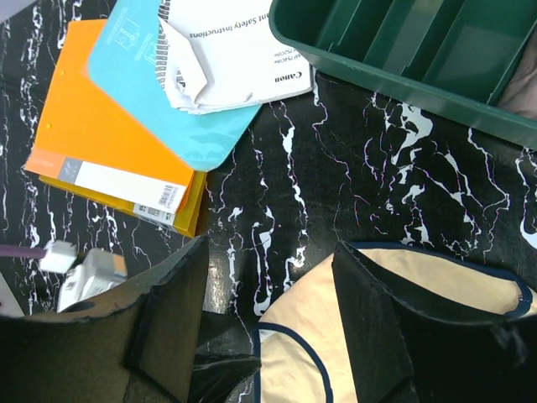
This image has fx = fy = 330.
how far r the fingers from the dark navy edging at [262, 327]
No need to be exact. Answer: 23 centimeters.
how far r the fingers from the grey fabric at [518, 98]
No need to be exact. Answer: 22 centimeters.
